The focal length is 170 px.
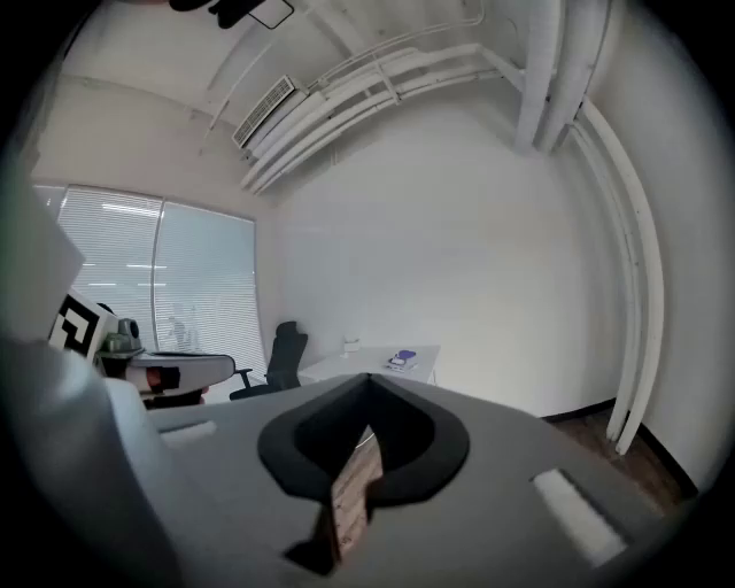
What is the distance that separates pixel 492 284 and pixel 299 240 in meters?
1.85

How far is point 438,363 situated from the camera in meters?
1.12

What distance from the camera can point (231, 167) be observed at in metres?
1.56

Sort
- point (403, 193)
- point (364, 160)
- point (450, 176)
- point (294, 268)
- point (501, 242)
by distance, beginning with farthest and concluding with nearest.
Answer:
point (294, 268) > point (364, 160) > point (403, 193) > point (450, 176) > point (501, 242)

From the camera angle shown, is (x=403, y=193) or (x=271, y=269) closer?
(x=403, y=193)

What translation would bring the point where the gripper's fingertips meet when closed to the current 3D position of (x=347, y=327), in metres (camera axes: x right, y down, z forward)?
(-0.195, 0.278, 1.382)

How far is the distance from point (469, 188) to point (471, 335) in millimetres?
1013

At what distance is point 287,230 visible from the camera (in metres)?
1.93

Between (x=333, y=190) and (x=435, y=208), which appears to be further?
(x=333, y=190)

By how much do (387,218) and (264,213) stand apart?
1697mm

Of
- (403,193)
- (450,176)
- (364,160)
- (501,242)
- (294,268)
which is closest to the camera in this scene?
(501,242)

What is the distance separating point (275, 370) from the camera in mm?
1520

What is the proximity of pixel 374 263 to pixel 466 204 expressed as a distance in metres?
0.80

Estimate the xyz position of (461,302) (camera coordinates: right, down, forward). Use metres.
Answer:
(0.597, 0.083, 1.064)

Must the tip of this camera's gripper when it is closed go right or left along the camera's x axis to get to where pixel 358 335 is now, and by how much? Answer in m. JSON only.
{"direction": "left", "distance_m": 0.091}

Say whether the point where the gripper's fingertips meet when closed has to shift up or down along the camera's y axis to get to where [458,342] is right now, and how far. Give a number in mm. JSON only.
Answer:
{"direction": "down", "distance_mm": 302}

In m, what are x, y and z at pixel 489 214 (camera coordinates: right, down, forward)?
(0.791, -0.504, 0.963)

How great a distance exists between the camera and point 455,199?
1068mm

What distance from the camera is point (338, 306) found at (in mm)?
1539

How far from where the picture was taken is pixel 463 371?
1041 mm

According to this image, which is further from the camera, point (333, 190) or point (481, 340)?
point (333, 190)

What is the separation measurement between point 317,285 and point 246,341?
105.2 cm

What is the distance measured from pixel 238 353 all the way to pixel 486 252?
2434mm

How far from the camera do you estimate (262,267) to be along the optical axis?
1.87m

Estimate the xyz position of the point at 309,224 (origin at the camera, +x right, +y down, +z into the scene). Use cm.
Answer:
(-65.5, -70.6, 174.2)

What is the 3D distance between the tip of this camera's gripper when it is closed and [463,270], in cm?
114.9

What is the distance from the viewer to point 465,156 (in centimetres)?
101.0
